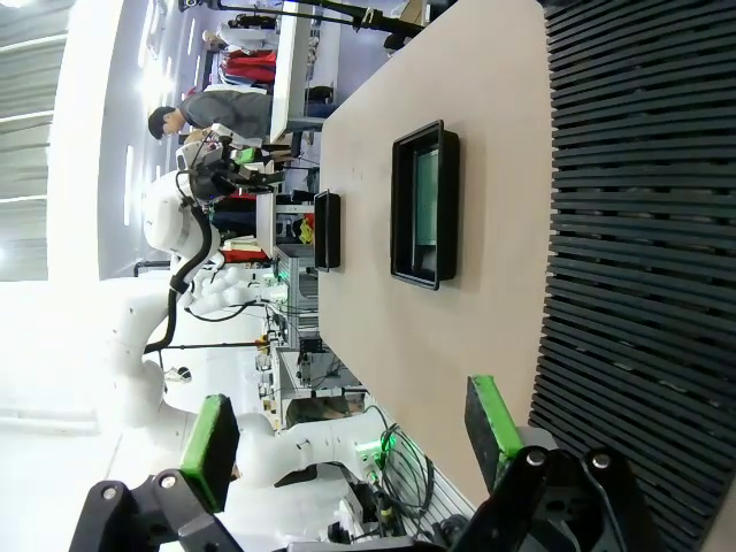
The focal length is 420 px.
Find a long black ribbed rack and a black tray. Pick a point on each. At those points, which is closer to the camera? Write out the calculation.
Long black ribbed rack: at (637, 373), depth ≈ 22.1 cm
Black tray: at (426, 177), depth ≈ 52.6 cm
Compare the depths: 22.1 < 52.6
Answer: long black ribbed rack
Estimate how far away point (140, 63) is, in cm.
444.3
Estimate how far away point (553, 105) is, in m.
0.274
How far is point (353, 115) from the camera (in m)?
0.814
